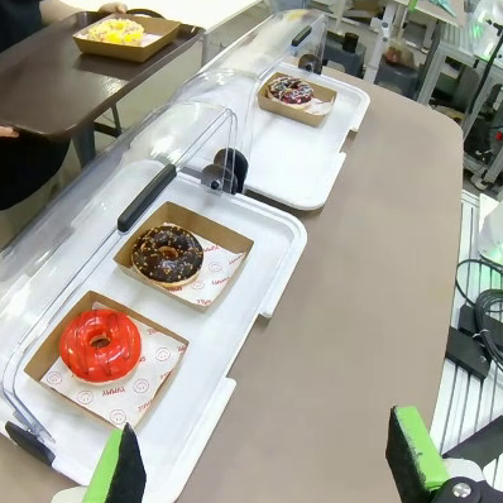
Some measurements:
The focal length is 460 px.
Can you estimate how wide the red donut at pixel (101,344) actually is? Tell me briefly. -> To fit around the red donut at pixel (101,344), the fingers should spread 89 millimeters.
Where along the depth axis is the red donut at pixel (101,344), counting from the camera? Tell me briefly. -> From the lens, the red donut at pixel (101,344) is about 506 millimeters away.
